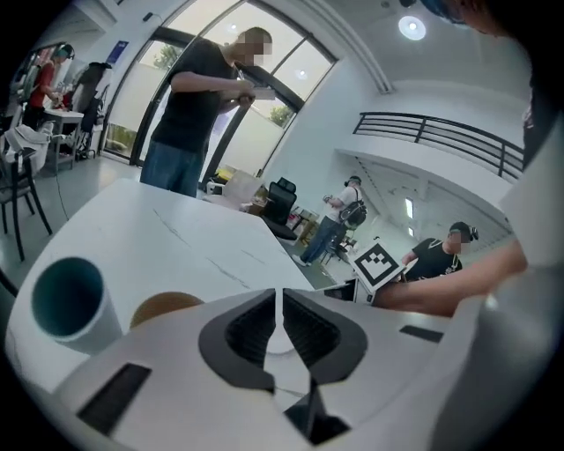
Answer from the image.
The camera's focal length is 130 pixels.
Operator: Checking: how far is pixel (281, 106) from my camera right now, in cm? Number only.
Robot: 226.3
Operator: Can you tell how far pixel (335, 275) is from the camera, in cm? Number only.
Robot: 300.1
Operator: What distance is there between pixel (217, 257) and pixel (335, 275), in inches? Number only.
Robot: 129.0
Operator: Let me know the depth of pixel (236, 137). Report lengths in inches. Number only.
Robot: 91.1
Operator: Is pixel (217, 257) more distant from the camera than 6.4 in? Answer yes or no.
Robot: Yes
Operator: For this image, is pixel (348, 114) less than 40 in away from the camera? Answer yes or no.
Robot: No
